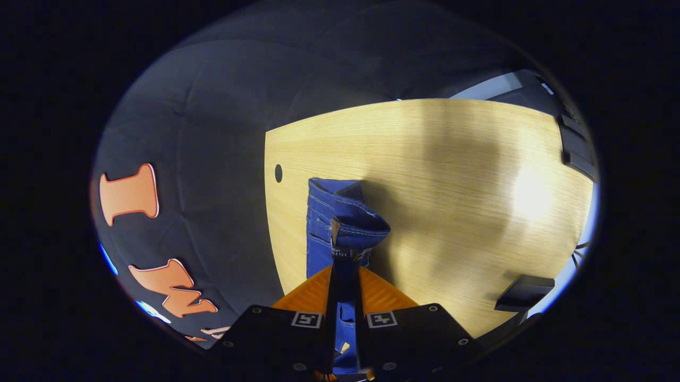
| farthest of the point at column 411, row 239 and the point at column 450, row 113 | point at column 411, row 239 |
| 3D dist the point at column 411, row 239 to the point at column 432, row 178 (centimetres) | 8.4 |
| distance the point at column 226, row 157 to the point at column 409, row 168 (centimetres) | 56.7 |
| camera depth of the point at column 432, row 178 (centimetres) | 16.0 |
